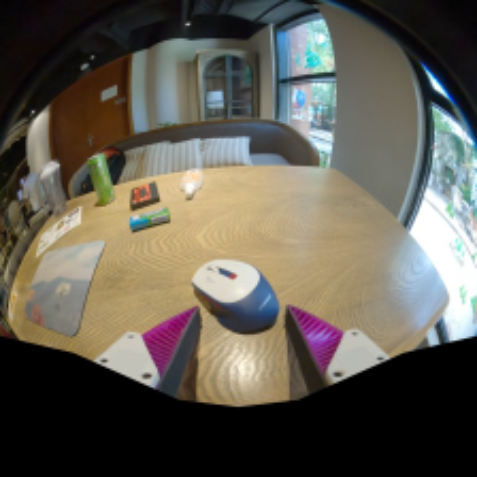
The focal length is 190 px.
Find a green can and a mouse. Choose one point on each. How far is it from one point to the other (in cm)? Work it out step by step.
Green can: pixel (96, 165), depth ~ 35.8 cm
Mouse: pixel (241, 301), depth ~ 17.5 cm
Gap across the image ~ 46.2 cm
Depth gap = 35.8 - 17.5 = 18.3 cm
Total distance = sqrt(gap across the image**2 + depth gap**2) = sqrt(46.2**2 + 18.3**2) = 49.7 cm
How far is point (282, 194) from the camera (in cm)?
42.4
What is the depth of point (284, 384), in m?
0.134
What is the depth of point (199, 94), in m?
1.888
